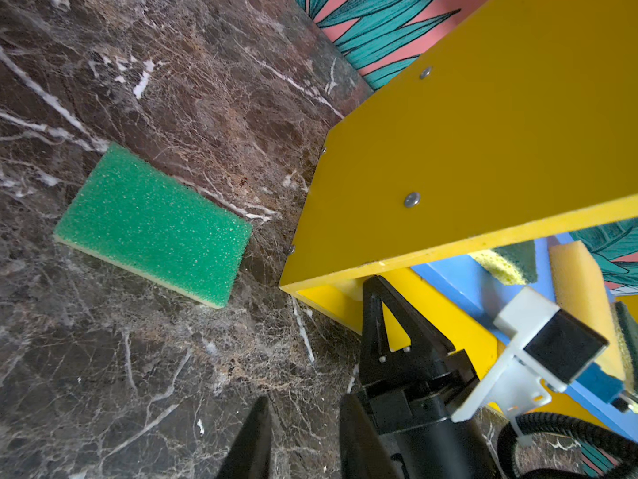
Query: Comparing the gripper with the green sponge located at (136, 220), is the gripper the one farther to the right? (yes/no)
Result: Yes
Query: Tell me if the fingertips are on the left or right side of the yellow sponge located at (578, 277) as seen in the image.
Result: left
